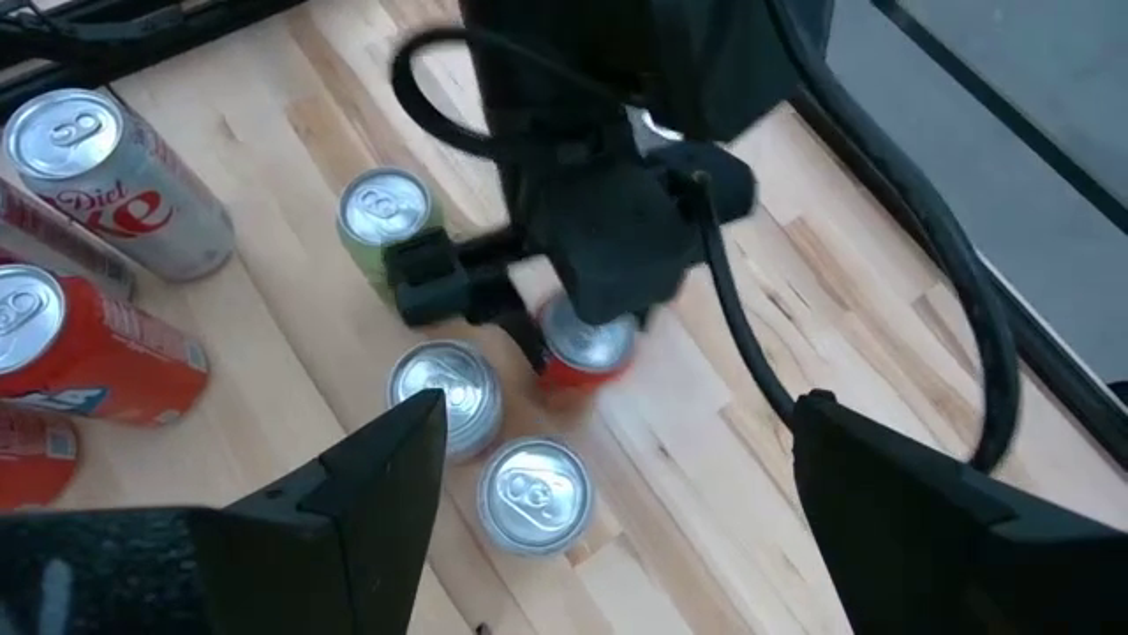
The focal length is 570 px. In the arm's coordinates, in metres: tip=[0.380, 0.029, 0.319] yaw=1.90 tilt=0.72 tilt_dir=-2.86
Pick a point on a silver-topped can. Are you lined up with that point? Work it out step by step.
Silver-topped can: pixel (534, 484)
Spot straight below the gripper: (577, 490)
Offset right in the image ~ -0.022 m
Offset up in the image ~ 0.003 m
Image right, in the arm's axes = (cos(yaw), sin(yaw)) = (cos(1.90), sin(1.90)) = (-0.323, 0.946)
Image up, in the arm's axes = (-sin(yaw), cos(yaw)) = (-0.946, -0.323)
Move = offset right * image right + offset up * image up = -0.022 * (-0.323, 0.946) + 0.003 * (-0.946, -0.323) = (0.004, -0.022) m
Goal = tip + move = (0.380, 0.029) + (0.004, -0.022) = (0.384, 0.007) m
Length of the move = sqrt(0.004**2 + (-0.022)**2) = 0.022 m
Lined up (within 0.02 m)? 0.022 >= 0.02, so no
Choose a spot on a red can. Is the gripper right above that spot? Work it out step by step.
Red can: pixel (37, 433)
Spot straight below the gripper: (577, 490)
Offset right in the image ~ -0.310 m
Offset up in the image ~ 0.031 m
Image right, in the arm's axes = (cos(yaw), sin(yaw)) = (cos(1.90), sin(1.90)) = (-0.323, 0.946)
Image up, in the arm's axes = (-sin(yaw), cos(yaw)) = (-0.946, -0.323)
Move = offset right * image right + offset up * image up = -0.310 * (-0.323, 0.946) + 0.031 * (-0.946, -0.323) = (0.071, -0.303) m
Goal = tip + move = (0.380, 0.029) + (0.071, -0.303) = (0.451, -0.274) m
Length of the move = sqrt(0.071**2 + (-0.303)**2) = 0.311 m
Lined up (within 0.02 m)? 0.311 >= 0.02, so no
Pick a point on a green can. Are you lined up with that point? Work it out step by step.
Green can: pixel (390, 210)
Spot straight below the gripper: (577, 490)
Offset right in the image ~ -0.113 m
Offset up in the image ~ 0.160 m
Image right, in the arm's axes = (cos(yaw), sin(yaw)) = (cos(1.90), sin(1.90)) = (-0.323, 0.946)
Image up, in the arm's axes = (-sin(yaw), cos(yaw)) = (-0.946, -0.323)
Move = offset right * image right + offset up * image up = -0.113 * (-0.323, 0.946) + 0.160 * (-0.946, -0.323) = (-0.115, -0.159) m
Goal = tip + move = (0.380, 0.029) + (-0.115, -0.159) = (0.265, -0.130) m
Length of the move = sqrt((-0.115)**2 + (-0.159)**2) = 0.196 m
Lined up (within 0.02 m)? 0.196 >= 0.02, so no
